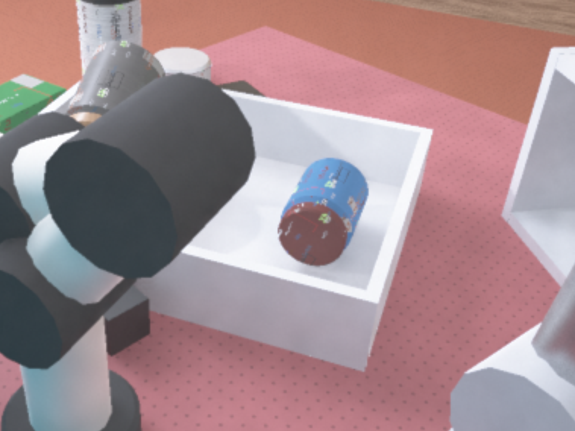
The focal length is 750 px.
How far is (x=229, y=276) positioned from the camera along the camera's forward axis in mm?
610

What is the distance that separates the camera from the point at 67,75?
2816 mm

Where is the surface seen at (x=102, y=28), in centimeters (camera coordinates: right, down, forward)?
(-21.8, -22.1, 87.0)

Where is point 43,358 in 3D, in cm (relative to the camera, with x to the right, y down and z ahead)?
(-14.2, 8.3, 42.5)

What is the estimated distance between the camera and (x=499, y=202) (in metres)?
0.851

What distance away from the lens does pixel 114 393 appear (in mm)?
534

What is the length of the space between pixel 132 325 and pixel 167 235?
0.992 feet

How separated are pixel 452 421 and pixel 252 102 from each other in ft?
1.566

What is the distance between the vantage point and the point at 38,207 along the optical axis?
15.86 inches

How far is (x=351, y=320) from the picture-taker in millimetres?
597

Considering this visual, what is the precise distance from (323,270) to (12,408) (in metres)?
0.319

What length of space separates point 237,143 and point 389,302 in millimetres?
365

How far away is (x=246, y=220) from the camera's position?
779mm

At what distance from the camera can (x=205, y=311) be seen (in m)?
0.640

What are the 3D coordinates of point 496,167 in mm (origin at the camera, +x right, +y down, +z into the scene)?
(247, -56, 914)

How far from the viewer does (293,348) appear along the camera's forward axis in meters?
0.632

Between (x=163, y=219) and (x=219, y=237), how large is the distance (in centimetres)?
42.6
